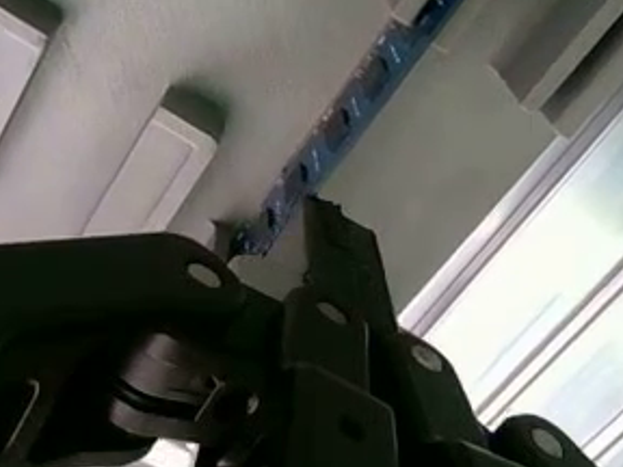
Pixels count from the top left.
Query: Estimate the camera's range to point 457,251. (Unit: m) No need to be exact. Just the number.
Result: 0.25
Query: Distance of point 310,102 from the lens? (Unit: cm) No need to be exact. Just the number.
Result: 22
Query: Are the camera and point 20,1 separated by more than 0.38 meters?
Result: no
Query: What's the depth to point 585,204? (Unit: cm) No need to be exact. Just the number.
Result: 24
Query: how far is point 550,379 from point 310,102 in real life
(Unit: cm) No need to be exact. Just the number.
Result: 12
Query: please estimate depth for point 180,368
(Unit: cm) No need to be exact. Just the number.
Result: 11
